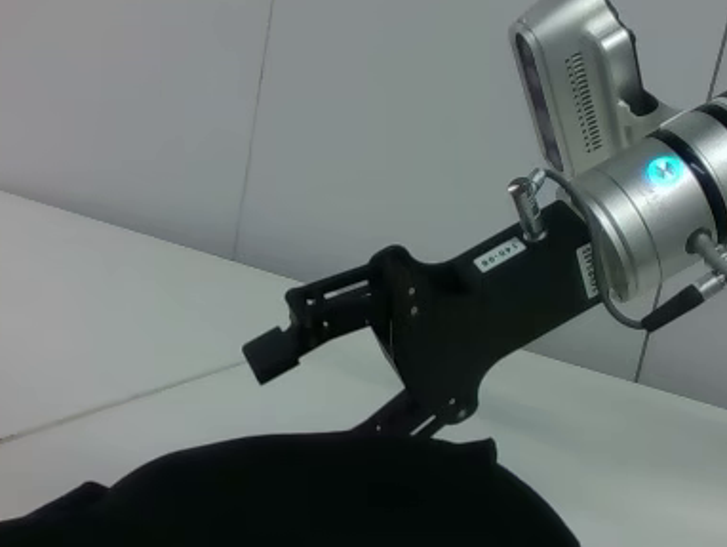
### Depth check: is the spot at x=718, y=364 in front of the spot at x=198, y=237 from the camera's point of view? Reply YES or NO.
YES

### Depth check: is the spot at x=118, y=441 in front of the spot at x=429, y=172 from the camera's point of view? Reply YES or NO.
YES

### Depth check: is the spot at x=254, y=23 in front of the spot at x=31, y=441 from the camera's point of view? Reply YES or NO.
NO

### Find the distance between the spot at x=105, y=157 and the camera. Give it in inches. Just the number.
42.2

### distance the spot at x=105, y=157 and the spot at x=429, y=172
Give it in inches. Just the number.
12.4

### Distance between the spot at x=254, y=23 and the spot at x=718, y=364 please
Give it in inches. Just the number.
18.6

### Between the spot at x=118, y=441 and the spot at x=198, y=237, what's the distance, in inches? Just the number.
18.9

